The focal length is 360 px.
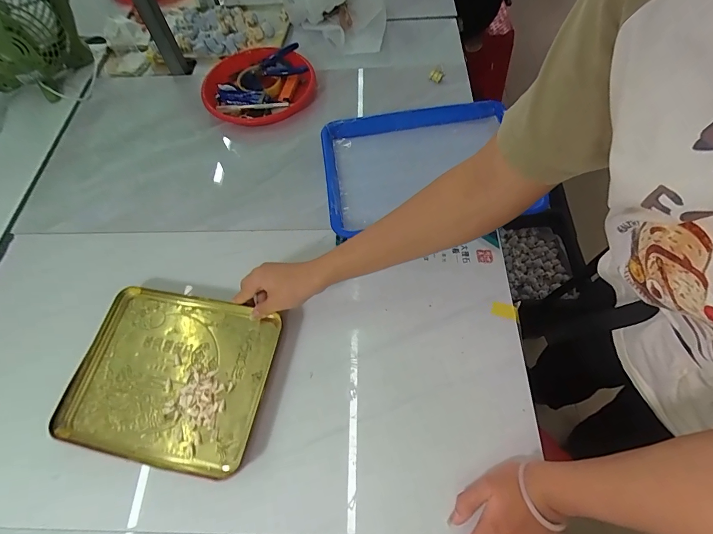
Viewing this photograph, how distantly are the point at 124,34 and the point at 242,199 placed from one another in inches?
21.81

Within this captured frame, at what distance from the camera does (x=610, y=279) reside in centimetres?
45.5

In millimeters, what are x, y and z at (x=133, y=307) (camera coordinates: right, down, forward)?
(-310, 56, 506)

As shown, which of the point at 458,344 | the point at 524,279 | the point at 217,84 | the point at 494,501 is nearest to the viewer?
the point at 494,501

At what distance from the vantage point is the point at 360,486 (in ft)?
1.34

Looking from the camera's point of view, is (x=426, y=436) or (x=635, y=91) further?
(x=426, y=436)

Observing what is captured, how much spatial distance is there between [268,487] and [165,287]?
0.31m

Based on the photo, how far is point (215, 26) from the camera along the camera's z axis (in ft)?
2.69

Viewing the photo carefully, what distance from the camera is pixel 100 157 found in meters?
0.66

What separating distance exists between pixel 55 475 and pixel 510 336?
57.9cm

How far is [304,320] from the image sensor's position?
49.5 centimetres

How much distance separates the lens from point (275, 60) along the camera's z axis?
731 millimetres

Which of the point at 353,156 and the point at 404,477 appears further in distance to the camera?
the point at 353,156

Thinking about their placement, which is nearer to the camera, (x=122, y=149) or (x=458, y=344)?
(x=458, y=344)

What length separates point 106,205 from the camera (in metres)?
0.61

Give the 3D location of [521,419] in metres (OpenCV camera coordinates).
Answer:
(0.197, 0.181, 0.435)

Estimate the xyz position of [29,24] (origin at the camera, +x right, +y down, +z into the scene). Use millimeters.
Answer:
(-581, -431, 648)

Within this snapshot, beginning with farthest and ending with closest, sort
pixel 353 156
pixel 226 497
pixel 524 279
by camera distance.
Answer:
pixel 524 279 > pixel 353 156 > pixel 226 497

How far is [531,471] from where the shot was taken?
1.231 ft

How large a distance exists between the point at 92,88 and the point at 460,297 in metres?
0.83

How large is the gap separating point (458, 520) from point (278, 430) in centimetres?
21.9

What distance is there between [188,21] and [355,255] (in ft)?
2.68

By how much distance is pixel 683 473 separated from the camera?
0.23m
